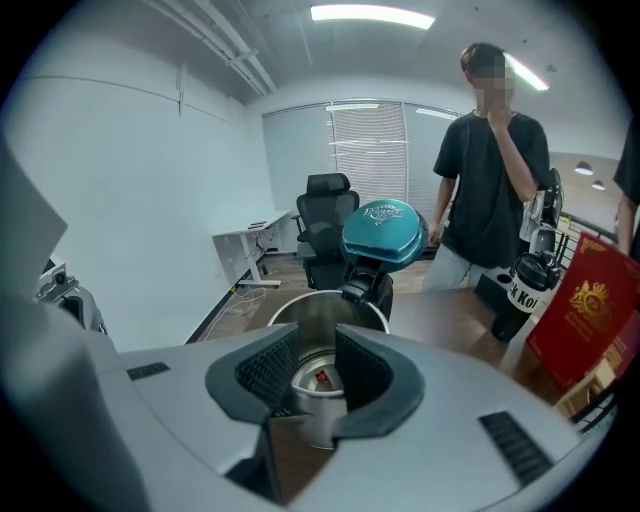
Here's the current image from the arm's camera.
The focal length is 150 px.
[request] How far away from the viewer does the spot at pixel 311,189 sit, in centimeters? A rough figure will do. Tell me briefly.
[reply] The depth of the spot at pixel 311,189 is 115 centimeters.
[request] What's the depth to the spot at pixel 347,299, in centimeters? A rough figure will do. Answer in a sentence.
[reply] The spot at pixel 347,299 appears at a camera distance of 14 centimeters.
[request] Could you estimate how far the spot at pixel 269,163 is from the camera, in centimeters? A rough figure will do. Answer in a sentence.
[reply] Judging by eye, the spot at pixel 269,163 is 221 centimeters from the camera.
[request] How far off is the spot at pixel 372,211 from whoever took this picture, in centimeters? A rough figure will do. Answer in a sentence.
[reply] Judging by eye, the spot at pixel 372,211 is 15 centimeters from the camera.
